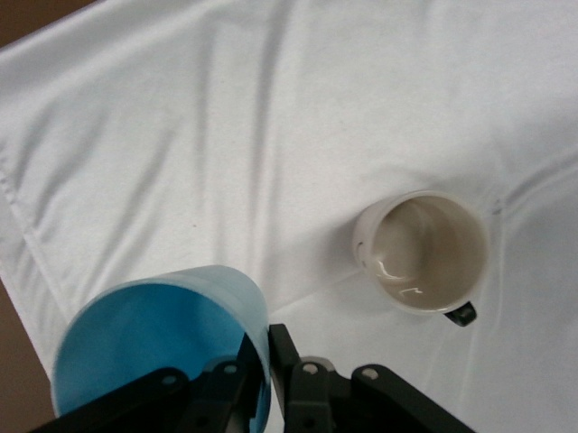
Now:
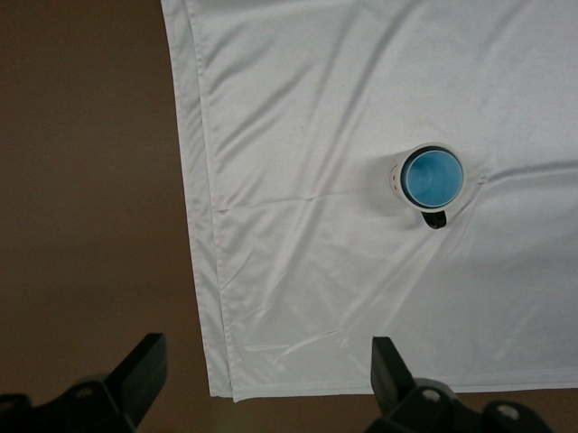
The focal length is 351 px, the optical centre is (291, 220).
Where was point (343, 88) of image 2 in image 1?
[235, 146]
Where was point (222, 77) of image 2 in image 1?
[48, 193]
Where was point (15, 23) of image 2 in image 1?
out of view
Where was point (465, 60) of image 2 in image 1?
[401, 42]
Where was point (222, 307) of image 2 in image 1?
out of view
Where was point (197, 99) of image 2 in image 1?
[21, 240]
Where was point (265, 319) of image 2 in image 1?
out of view
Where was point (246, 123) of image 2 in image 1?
[108, 249]
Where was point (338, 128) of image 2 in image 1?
[249, 208]
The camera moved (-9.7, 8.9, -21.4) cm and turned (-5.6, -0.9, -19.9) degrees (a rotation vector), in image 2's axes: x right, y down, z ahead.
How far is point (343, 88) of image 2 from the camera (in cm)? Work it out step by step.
Same point in image 1: (235, 146)
Lens distortion: small
Corrected for the turn = (235, 146) rotated by (5.6, 0.9, 19.9) degrees = (274, 96)
Parallax in x = 274 − 343 = -69 px
Pixels from centre = 274 − 291 = -17 px
Depth = (focal length × move right − pixels from centre × move ahead) ÷ parallax = (351 × (-9.7) − (-17) × (-21.4)) ÷ (-69) = (-3404.7 − 363.8) ÷ (-69) = -3768.5 ÷ (-69) = 54.6 cm
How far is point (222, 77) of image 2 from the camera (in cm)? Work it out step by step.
Same point in image 1: (48, 193)
Lens distortion: small
Corrected for the turn = (48, 193) rotated by (5.6, 0.9, 19.9) degrees = (80, 77)
Parallax in x = 80 − 222 = -142 px
Pixels from centre = 80 − 291 = -211 px
Depth = (focal length × move right − pixels from centre × move ahead) ÷ parallax = (351 × (-9.7) − (-211) × (-21.4)) ÷ (-142) = (-3404.7 − 4515.4) ÷ (-142) = -7920.1 ÷ (-142) = 55.8 cm
